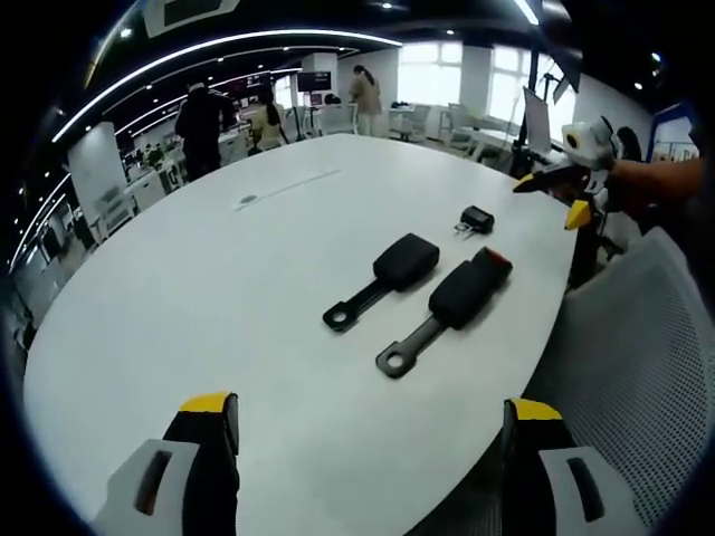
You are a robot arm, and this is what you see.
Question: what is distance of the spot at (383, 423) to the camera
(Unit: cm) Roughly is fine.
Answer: 17

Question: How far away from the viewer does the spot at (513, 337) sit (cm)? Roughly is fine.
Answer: 22

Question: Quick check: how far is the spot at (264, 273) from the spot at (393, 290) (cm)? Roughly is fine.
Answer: 17

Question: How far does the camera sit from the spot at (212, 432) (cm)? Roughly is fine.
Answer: 6

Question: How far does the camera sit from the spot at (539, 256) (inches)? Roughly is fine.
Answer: 12

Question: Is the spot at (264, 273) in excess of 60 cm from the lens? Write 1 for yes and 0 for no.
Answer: 0

